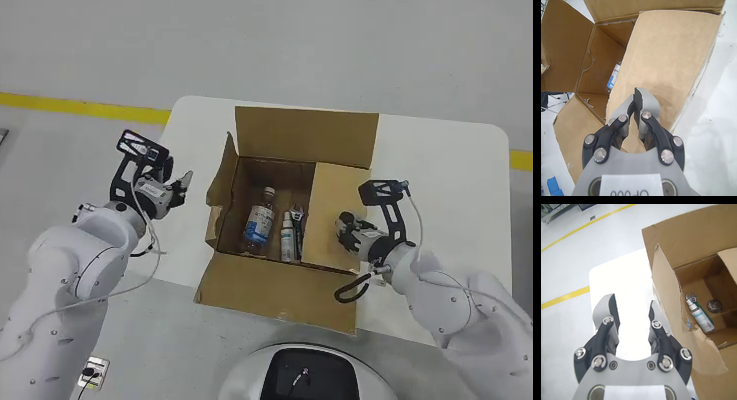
I need to know which is nearer the camera, the spot at (541, 319) or the wrench seen at (693, 297).
Answer: wrench seen at (693, 297)
Does the gap between the lens and the spot at (613, 244) exceed 130 inches? Yes or no?
Answer: no
Please give distance of the wrench seen at (693, 297) from the spot at (541, 288). Measure in inches. Leave out the unit.
Answer: 88.9
